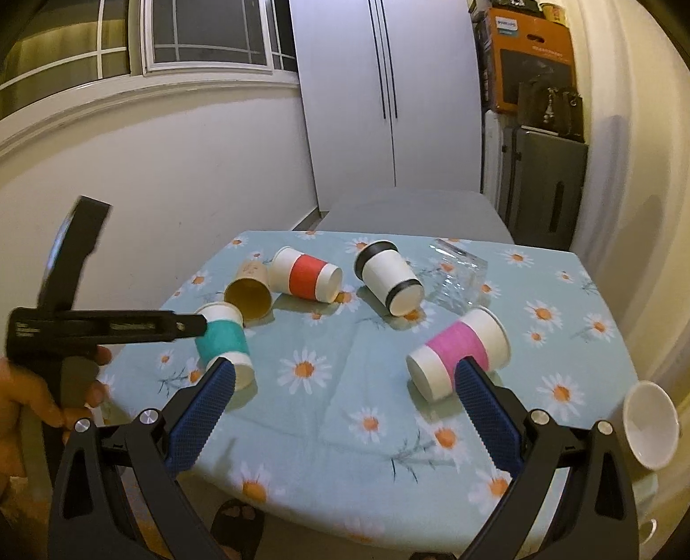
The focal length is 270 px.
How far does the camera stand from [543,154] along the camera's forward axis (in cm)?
75.1

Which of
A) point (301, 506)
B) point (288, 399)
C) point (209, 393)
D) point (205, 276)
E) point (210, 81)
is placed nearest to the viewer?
point (209, 393)

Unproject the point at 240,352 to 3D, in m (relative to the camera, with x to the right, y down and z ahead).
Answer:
(-0.113, 0.079, 0.273)

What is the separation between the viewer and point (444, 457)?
19.6 centimetres

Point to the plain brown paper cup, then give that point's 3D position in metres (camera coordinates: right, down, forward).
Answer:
(249,288), at (-0.138, 0.012, 0.381)

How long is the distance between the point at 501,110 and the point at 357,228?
95.1 cm

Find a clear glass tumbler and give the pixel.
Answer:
(457, 275)

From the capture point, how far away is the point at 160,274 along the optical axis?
71.2 cm

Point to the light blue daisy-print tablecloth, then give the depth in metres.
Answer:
(346, 434), 0.231 metres

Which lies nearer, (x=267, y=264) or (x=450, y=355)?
(x=450, y=355)

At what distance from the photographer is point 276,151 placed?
49.46 inches

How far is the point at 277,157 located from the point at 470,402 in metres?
1.412

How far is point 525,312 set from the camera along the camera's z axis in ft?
1.073

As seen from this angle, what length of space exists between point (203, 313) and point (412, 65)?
149.4 cm

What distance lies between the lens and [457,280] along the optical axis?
344 millimetres

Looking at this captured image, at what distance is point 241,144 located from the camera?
99.7cm

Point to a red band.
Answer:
(307, 278)

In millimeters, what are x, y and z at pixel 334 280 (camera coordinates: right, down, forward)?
(-14, 1, 385)

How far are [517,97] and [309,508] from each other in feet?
4.603

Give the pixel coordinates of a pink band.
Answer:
(459, 351)

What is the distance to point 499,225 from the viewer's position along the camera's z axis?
2.101ft

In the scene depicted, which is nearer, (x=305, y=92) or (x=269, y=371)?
(x=269, y=371)
